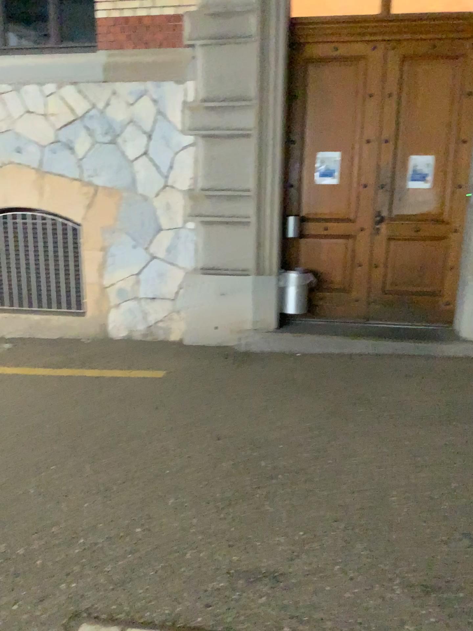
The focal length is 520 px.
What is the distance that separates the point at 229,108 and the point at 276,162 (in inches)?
26.3

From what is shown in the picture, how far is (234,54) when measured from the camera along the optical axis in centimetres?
477

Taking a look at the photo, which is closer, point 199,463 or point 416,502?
point 416,502

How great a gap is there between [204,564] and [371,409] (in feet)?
6.12

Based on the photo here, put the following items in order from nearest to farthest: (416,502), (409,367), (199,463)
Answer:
(416,502) < (199,463) < (409,367)

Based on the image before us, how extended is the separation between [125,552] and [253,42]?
13.6 feet

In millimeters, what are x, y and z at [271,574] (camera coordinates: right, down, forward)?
(146, 1095, 2158)

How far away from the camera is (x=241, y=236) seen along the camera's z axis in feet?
16.4

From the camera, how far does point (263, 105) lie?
466cm

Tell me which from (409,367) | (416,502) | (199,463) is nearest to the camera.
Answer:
(416,502)

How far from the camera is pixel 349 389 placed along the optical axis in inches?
160

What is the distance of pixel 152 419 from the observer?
3.64m

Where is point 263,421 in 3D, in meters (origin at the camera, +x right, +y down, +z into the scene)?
(0.19, 0.77, 3.56)

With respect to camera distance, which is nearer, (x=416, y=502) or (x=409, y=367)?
(x=416, y=502)

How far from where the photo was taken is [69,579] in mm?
2156

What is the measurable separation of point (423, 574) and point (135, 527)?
1.29 m

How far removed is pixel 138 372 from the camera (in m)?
4.57

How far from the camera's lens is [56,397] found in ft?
13.3

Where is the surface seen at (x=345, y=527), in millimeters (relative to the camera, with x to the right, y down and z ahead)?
(509, 1019, 2436)

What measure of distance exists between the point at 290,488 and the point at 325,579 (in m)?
0.67

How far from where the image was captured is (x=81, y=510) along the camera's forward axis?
8.62 feet

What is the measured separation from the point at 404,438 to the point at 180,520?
1.52 metres

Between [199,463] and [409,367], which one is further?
[409,367]
